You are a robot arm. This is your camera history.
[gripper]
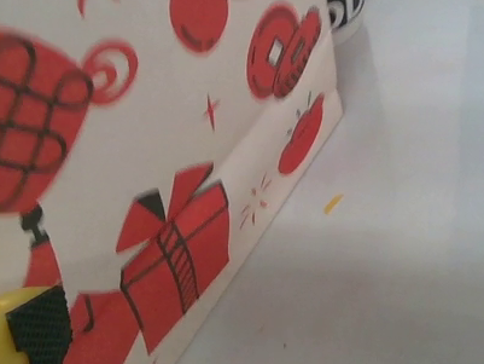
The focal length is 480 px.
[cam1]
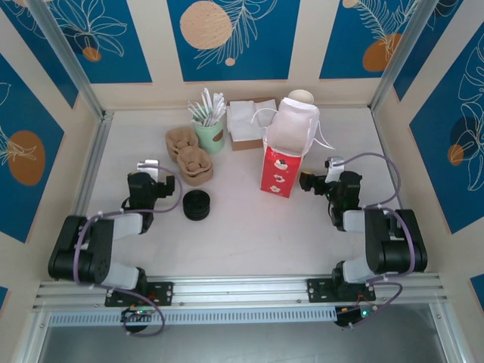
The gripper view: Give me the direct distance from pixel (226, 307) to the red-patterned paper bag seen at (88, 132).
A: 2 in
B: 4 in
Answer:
B
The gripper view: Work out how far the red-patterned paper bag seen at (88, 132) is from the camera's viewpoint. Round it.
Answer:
4 in
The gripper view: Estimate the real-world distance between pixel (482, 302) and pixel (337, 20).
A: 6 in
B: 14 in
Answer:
A
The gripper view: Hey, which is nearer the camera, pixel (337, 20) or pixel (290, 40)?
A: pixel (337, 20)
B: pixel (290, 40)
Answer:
B
